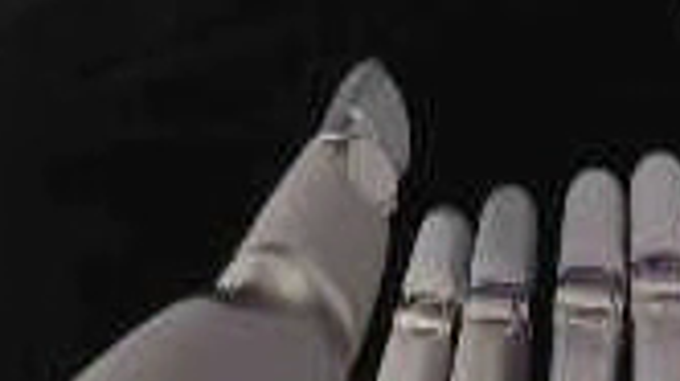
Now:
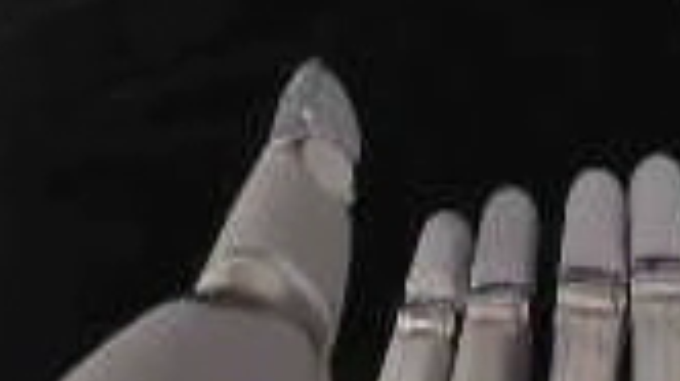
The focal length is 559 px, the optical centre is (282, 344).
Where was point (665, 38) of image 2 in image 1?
[658, 26]
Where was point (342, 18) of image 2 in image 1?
[331, 7]
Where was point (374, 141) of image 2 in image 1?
hidden
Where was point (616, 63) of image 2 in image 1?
[608, 51]
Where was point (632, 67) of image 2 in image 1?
[624, 55]
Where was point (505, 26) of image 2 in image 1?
[495, 13]
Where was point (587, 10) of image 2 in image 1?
out of view
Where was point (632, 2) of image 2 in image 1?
out of view
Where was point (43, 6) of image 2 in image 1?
out of view
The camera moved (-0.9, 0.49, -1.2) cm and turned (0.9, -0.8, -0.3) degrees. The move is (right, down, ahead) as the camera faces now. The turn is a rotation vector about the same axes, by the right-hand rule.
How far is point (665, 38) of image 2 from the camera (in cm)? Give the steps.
Match in image 1: (658, 26)
Lens distortion: too large to triangulate
Estimated depth ≈ 59.8 cm
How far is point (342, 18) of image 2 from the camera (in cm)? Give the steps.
Match in image 1: (331, 7)
Lens distortion: too large to triangulate
Estimated depth ≈ 78.0 cm
